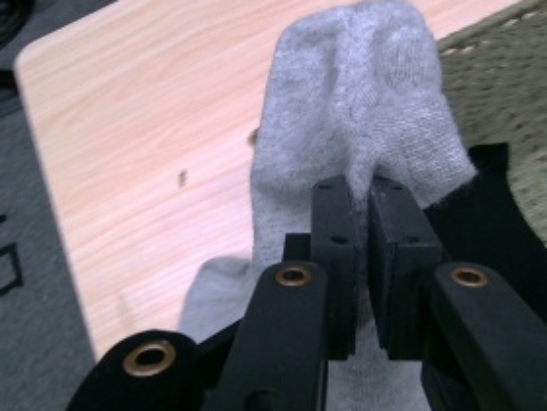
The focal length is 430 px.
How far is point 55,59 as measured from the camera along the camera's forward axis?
1.471 feet

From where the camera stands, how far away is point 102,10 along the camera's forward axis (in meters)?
0.457

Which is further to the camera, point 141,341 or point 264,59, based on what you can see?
point 264,59

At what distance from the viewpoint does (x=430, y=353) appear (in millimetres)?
78

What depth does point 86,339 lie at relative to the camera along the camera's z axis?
3.409ft

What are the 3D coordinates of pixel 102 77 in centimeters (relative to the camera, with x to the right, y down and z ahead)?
(-16.0, -12.1, 42.7)

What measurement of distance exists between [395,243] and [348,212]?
17mm

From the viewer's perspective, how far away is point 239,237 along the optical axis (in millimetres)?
339

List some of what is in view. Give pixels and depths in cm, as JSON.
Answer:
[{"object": "grey sock", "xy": [354, 116], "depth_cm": 12.2}, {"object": "table", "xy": [139, 126], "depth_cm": 39.7}]

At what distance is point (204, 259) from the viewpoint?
341mm

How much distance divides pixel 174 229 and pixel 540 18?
29.5 centimetres

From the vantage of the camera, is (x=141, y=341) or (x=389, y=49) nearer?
(x=141, y=341)

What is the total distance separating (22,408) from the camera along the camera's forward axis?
1.023m

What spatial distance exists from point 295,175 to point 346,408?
72 millimetres

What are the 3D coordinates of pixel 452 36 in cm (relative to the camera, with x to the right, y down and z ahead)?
(9.6, -9.1, 21.9)

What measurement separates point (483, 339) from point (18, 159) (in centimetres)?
141.9

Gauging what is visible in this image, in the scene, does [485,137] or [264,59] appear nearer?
[485,137]

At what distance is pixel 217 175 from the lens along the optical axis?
1.189ft
